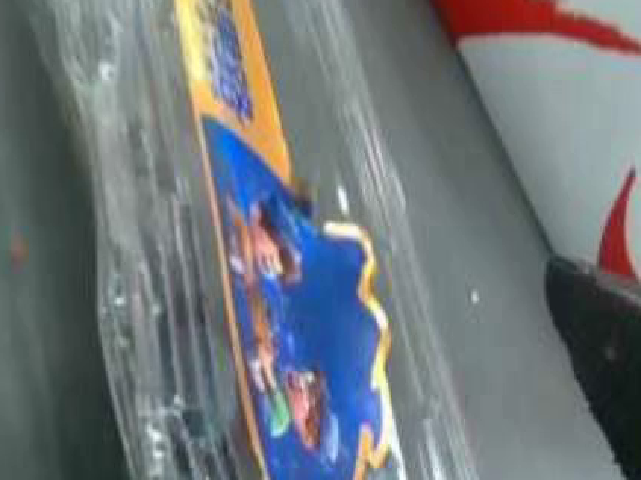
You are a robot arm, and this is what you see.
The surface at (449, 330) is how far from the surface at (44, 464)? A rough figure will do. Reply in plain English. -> Close to 201 millimetres.
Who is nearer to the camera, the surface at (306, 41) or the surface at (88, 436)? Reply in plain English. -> It's the surface at (88, 436).
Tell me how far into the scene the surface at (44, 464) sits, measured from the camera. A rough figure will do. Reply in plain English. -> Roughly 136 millimetres from the viewpoint.
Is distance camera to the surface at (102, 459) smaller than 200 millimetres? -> yep
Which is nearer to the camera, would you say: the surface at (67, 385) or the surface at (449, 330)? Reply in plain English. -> That's the surface at (67, 385).
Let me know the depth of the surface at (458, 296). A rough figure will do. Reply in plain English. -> Close to 331 millimetres.
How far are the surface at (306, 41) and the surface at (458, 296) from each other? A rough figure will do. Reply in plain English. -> 105 millimetres or so.
